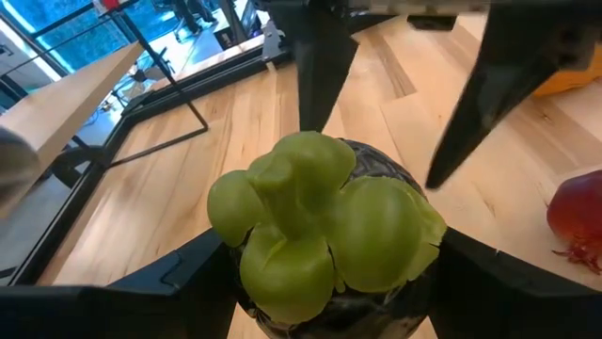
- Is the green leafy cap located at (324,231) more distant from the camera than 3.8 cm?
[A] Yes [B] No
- [A]
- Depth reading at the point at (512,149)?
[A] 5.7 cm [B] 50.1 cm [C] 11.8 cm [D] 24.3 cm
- [D]
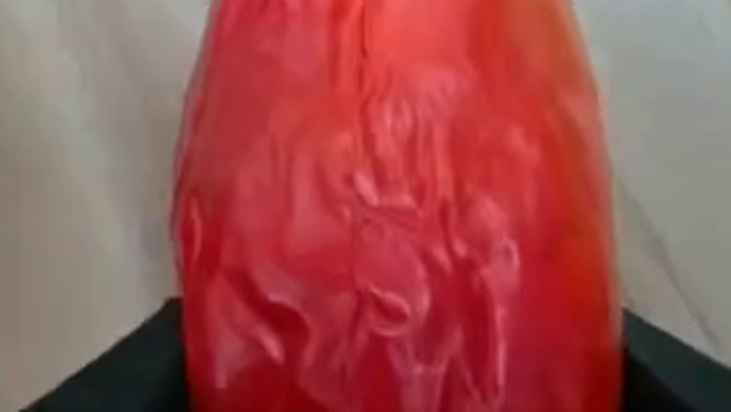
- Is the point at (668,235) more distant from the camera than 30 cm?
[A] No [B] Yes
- [A]
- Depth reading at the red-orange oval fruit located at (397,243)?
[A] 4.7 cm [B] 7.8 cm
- [B]
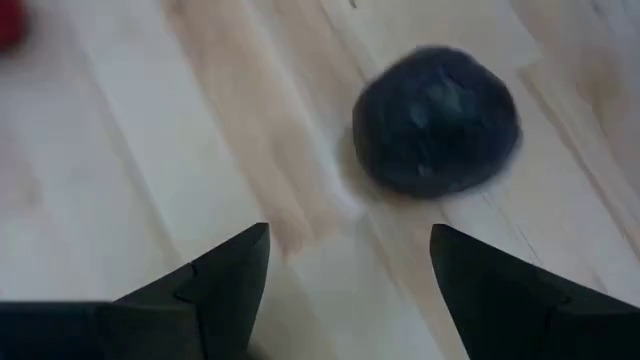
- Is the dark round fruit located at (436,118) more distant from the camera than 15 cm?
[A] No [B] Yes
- [A]
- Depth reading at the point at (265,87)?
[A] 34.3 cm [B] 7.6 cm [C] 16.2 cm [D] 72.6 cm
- [C]
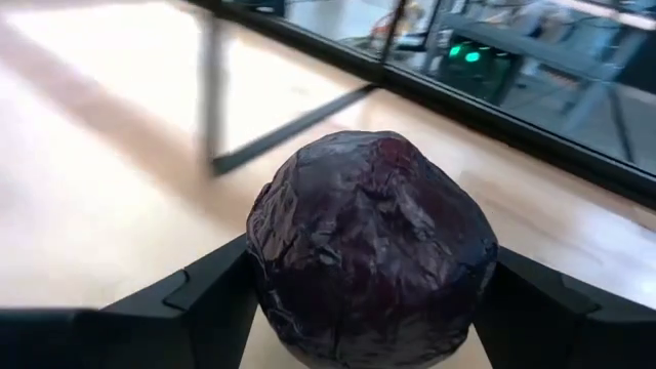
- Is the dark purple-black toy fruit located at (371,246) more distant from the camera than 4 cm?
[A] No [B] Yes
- [B]
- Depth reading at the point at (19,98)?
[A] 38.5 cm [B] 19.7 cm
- [B]
